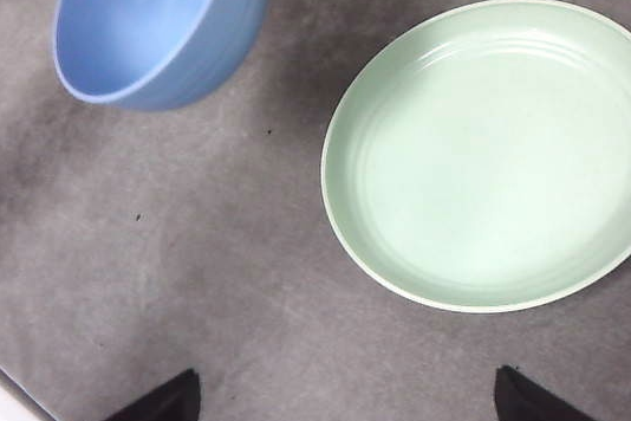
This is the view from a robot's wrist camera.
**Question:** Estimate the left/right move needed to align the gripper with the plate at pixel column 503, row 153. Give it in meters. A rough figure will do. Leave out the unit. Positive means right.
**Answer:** 0.10

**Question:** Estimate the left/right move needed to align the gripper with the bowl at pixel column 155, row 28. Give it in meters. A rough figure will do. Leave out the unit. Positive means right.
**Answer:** -0.12

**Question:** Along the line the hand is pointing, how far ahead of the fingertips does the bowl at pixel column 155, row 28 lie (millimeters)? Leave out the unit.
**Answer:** 269

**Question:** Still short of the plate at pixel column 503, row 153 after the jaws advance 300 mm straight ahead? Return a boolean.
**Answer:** False

